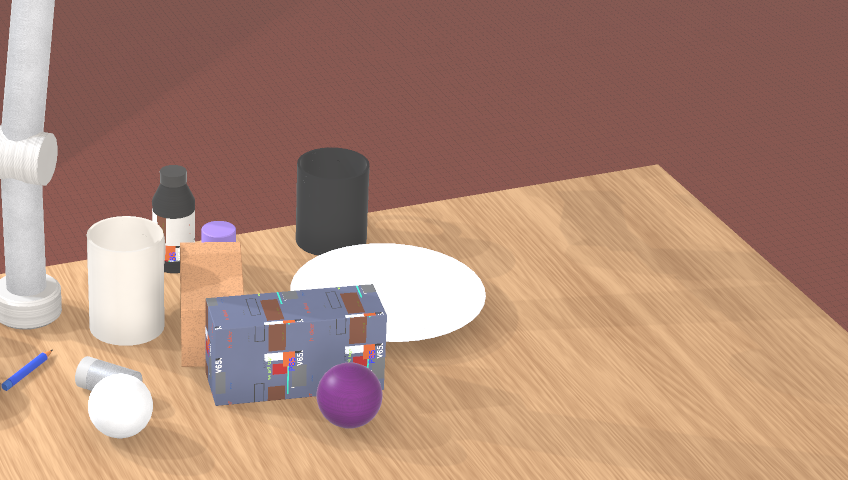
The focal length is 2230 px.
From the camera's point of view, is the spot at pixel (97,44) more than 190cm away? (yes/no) yes
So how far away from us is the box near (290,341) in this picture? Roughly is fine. 227cm
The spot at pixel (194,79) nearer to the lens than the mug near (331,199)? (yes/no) no
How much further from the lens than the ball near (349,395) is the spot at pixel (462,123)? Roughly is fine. 235cm
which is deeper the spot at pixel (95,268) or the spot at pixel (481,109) the spot at pixel (481,109)
